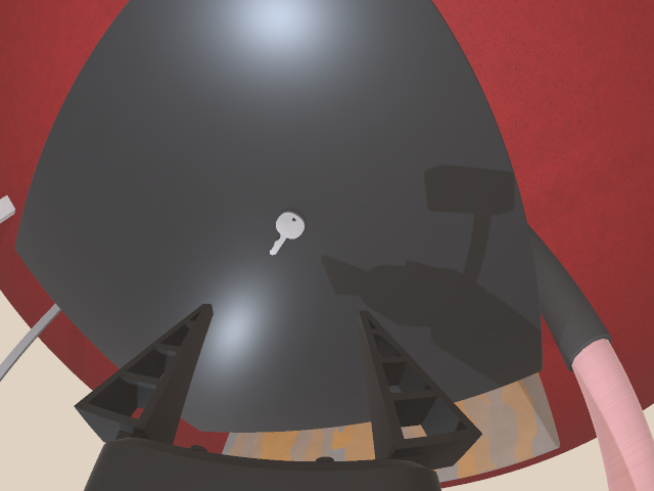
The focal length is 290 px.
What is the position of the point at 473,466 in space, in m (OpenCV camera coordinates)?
(0.275, 0.396, 0.380)

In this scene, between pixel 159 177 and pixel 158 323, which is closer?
pixel 159 177

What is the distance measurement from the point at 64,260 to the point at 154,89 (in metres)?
0.38

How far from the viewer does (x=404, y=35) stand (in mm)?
182

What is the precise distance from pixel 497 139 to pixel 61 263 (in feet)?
2.19

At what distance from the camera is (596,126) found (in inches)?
27.16

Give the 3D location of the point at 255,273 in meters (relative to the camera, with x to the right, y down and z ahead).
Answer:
(-0.079, 0.032, 0.321)

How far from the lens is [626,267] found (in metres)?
0.94

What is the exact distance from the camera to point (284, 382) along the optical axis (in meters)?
0.43

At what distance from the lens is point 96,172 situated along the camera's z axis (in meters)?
0.28

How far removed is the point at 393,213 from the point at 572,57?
1.03m

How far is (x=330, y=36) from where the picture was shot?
0.19 meters

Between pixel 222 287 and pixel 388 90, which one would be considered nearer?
pixel 388 90

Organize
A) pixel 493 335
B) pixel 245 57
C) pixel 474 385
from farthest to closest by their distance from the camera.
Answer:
pixel 474 385 → pixel 493 335 → pixel 245 57

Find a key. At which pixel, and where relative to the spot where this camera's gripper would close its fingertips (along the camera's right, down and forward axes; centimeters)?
(287, 228), offset (-1.6, -5.2, 13.4)

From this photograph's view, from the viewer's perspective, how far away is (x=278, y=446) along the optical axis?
64.5 centimetres

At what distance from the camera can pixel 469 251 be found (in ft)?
0.90

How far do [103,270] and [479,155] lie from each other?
0.52 m
